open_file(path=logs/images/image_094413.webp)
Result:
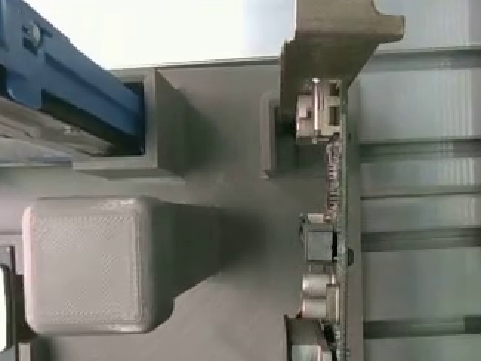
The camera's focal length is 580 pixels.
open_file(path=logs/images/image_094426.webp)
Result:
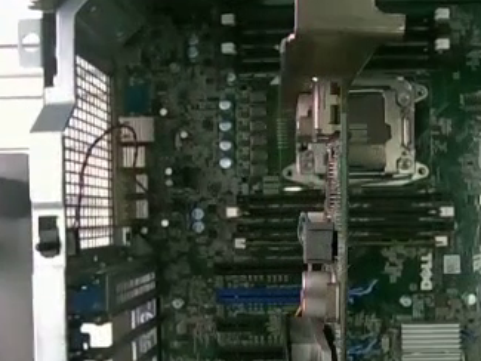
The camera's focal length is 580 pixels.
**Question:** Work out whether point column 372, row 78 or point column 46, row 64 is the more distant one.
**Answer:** point column 372, row 78

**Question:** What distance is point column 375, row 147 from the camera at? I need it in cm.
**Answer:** 41.2 cm

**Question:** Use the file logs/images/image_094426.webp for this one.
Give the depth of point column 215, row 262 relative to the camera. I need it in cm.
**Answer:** 42.3 cm

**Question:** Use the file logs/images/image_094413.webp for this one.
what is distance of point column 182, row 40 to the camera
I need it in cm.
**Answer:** 27.5 cm

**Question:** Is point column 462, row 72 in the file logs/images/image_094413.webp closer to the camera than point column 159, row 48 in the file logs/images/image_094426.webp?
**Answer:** yes

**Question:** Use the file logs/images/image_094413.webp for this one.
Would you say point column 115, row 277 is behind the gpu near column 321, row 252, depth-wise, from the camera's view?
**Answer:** no

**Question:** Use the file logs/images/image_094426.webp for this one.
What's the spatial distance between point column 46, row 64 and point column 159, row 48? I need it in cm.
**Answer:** 14.4 cm

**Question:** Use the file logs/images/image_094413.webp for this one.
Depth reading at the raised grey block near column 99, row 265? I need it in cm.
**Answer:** 12.1 cm

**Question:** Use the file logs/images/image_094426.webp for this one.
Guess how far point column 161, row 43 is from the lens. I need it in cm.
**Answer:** 44.0 cm

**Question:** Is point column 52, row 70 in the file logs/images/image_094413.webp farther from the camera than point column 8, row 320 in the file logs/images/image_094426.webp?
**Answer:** no

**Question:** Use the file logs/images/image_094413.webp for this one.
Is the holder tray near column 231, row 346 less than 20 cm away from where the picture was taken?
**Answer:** no

